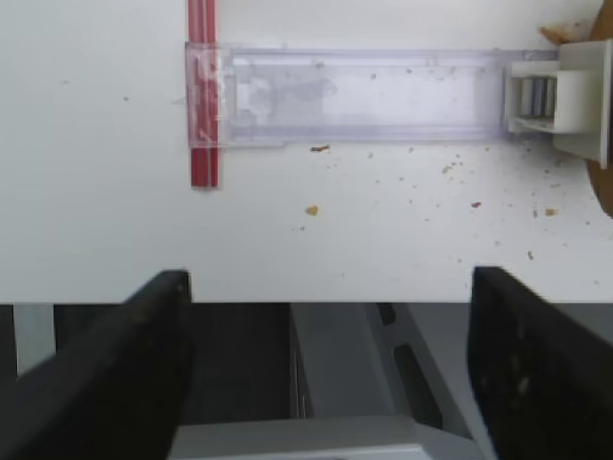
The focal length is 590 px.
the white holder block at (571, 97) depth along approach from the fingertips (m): 0.08
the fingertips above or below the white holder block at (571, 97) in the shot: below
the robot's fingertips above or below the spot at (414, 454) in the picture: above
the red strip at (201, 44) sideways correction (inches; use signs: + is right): -2
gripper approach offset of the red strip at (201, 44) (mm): 123
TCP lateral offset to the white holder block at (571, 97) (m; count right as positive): 0.08
